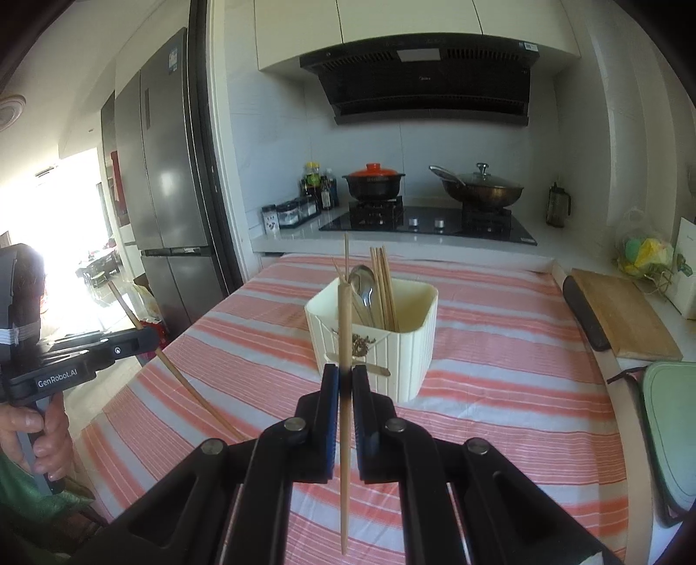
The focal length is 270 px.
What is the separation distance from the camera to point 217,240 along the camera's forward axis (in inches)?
36.17

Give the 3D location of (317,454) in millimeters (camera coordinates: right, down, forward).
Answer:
(-7, 44, 67)

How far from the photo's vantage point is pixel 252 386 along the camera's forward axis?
401 millimetres

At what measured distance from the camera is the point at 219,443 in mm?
64

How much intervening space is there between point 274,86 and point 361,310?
1134 mm

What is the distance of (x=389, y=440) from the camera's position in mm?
69

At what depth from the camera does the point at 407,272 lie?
696 millimetres

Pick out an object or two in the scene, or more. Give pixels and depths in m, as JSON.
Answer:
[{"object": "metal spoon", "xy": [363, 283], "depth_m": 0.421}]

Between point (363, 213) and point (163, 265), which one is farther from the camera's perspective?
point (163, 265)

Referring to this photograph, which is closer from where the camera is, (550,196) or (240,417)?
(240,417)

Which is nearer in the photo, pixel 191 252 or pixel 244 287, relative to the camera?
pixel 244 287

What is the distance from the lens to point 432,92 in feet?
2.624

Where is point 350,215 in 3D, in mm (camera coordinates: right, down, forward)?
(28, -337, 1021)

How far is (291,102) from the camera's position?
1019 millimetres

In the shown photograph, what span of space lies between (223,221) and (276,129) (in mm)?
501

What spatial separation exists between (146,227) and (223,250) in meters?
0.708

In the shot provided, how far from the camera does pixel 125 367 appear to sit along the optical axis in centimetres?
182.1

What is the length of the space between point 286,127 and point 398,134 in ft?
1.727
